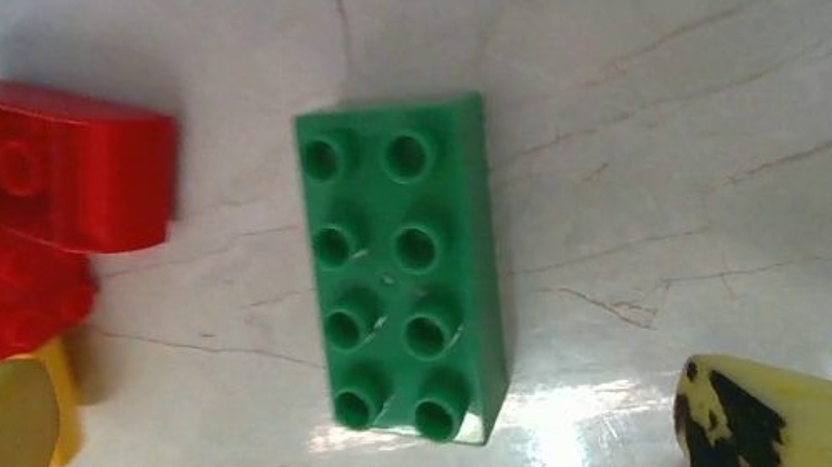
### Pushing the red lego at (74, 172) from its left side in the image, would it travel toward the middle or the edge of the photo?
the middle

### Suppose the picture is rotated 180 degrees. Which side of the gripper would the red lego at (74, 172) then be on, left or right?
right

